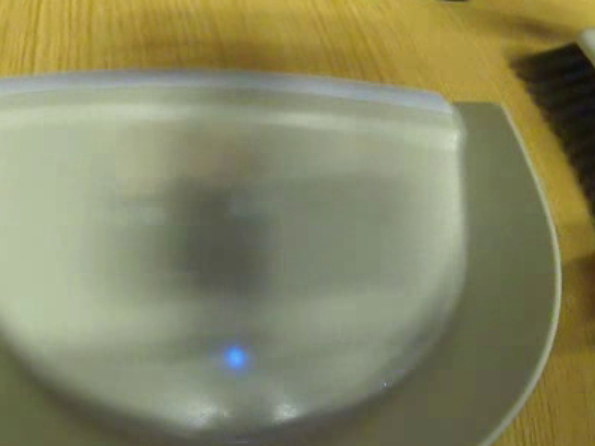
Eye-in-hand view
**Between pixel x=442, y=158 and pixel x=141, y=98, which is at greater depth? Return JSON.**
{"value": "pixel x=442, y=158"}

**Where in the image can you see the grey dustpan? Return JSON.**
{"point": [212, 241]}

